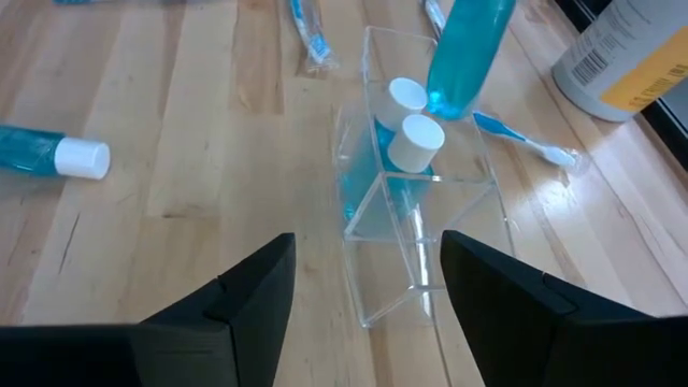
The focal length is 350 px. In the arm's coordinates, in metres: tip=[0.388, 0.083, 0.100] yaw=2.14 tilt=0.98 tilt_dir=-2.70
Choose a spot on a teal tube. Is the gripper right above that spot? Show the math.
Teal tube: at (469, 53)
Going straight down, the gripper lands at: (321, 332)
Gap right in the image ≈ 0.049 m
Gap up in the image ≈ 0.104 m
Image right, in the arm's axes = (cos(yaw), sin(yaw)) = (cos(2.14), sin(2.14)) = (-0.539, 0.842)
Image up, in the arm's axes = (-sin(yaw), cos(yaw)) = (-0.842, -0.539)
Move = gap right · image right + gap up · image up = 0.049 · (-0.539, 0.842) + 0.104 · (-0.842, -0.539) = (-0.114, -0.015) m
Target = tip + move = (0.388, 0.083) + (-0.114, -0.015) = (0.274, 0.068) m
Distance to move = √((-0.114)² + (-0.015)²) = 0.115 m
Lined up (within 0.02 m)? 0.115 ≥ 0.02, so no
